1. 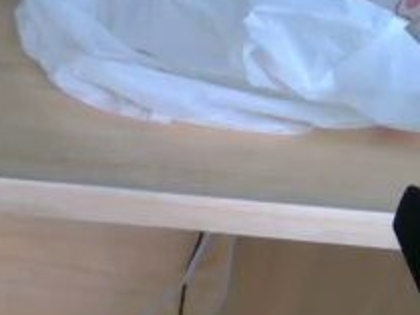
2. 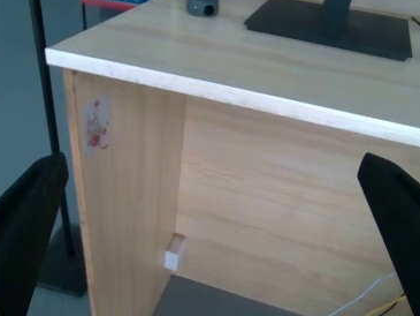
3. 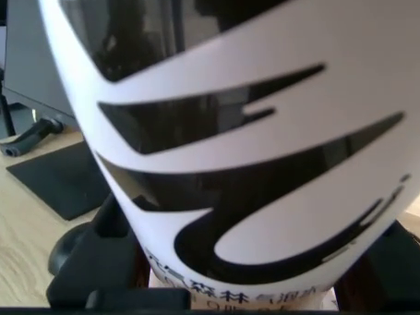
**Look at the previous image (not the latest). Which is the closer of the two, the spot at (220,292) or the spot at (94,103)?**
I'd say the spot at (94,103).

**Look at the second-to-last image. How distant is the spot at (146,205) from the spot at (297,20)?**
Best guess: 45.3 centimeters.

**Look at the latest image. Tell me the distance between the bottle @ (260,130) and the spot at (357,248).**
They're about 4.0 centimeters apart.

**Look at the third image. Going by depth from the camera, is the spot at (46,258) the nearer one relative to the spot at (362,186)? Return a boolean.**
False

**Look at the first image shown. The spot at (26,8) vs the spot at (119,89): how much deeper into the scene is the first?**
That's about 5.1 centimeters.

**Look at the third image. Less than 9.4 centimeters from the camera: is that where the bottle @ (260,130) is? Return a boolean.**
True

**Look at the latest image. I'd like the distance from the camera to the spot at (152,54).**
4.0 centimeters or so.

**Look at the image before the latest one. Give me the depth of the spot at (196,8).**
Roughly 52.7 centimeters.

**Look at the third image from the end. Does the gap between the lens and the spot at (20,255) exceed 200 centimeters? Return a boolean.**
False

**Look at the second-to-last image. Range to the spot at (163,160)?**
Looks like 80.6 centimeters.

